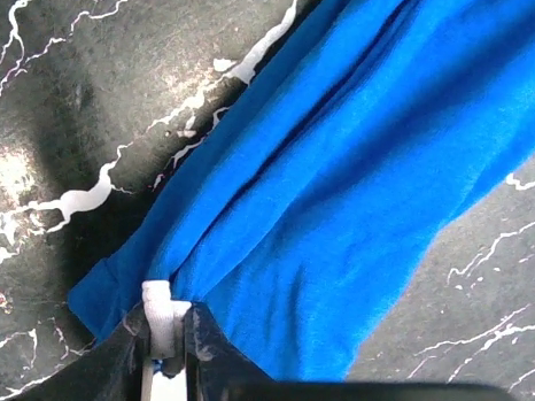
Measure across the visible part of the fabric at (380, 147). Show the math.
Actual size ~ 8.1 cm
Endpoints: (277, 53), (455, 216)
Apparent size = sqrt((455 - 277)**2 + (216 - 53)**2) = 241 px
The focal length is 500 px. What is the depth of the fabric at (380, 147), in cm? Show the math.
Depth = focal length * actual size / apparent size = 500 * 8.1 / 241 = 16.8 cm
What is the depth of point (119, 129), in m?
0.153
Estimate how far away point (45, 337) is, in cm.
17.2
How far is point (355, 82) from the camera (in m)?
0.150
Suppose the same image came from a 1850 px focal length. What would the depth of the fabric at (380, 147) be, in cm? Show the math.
Depth = focal length * actual size / apparent size = 1850 * 8.1 / 241 = 62.2 cm
